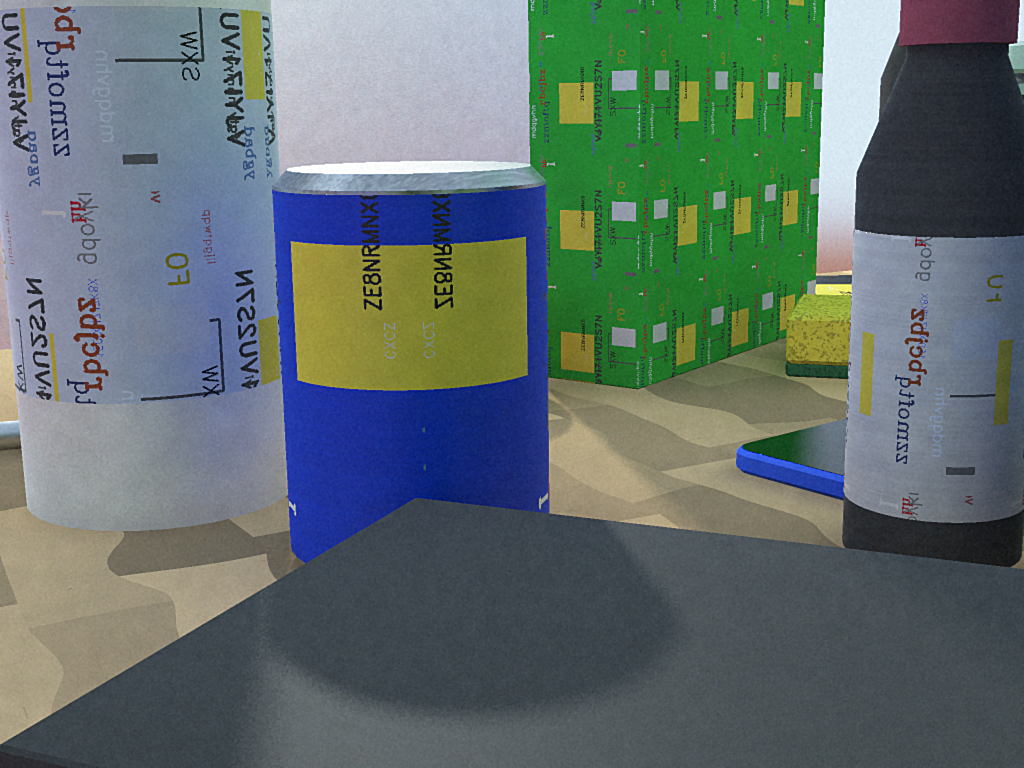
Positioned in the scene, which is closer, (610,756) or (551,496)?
(610,756)

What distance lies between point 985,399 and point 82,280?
0.842ft

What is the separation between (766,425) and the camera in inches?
20.62

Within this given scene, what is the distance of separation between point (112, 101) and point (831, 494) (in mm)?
251

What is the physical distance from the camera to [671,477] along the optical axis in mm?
454

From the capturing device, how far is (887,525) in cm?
36.2

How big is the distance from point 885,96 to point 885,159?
0.591 meters

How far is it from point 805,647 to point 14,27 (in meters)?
0.284

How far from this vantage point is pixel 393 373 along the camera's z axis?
334 mm

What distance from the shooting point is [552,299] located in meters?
0.610

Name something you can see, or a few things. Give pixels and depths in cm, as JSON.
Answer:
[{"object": "bottle", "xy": [941, 298], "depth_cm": 34.3}]

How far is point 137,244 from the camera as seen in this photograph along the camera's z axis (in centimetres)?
38.8

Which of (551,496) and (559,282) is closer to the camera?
(551,496)

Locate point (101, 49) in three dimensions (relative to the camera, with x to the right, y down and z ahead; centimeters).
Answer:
(-11.6, -9.5, 37.5)

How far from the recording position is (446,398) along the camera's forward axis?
0.336m

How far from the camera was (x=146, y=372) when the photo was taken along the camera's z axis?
1.299 ft

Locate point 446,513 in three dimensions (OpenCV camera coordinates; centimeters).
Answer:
(-1.6, 3.1, 32.1)

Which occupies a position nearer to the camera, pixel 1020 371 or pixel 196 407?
pixel 1020 371
